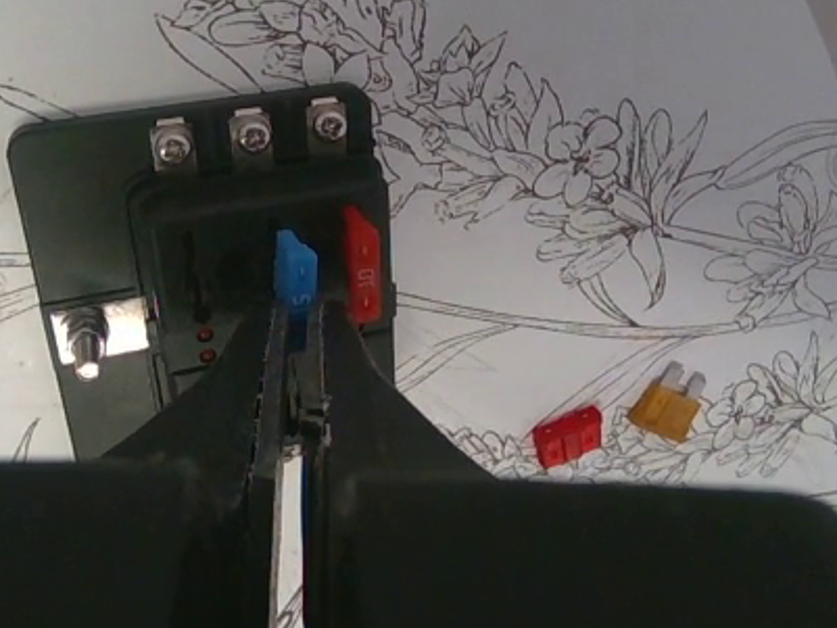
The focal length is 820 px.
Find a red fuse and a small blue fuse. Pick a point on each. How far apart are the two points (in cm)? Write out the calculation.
Red fuse: at (564, 437), depth: about 21.4 cm
Small blue fuse: at (295, 259), depth: about 13.9 cm
Difference in the image plane: about 8.6 cm
Depth difference = 21.4 - 13.9 = 7.5 cm
Total distance = sqrt(difference in the image plane^2 + depth difference^2) = sqrt(8.6^2 + 7.5^2) = 11.4 cm
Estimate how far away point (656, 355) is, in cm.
21.5
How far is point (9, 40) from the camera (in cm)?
14.8
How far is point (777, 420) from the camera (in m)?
0.236
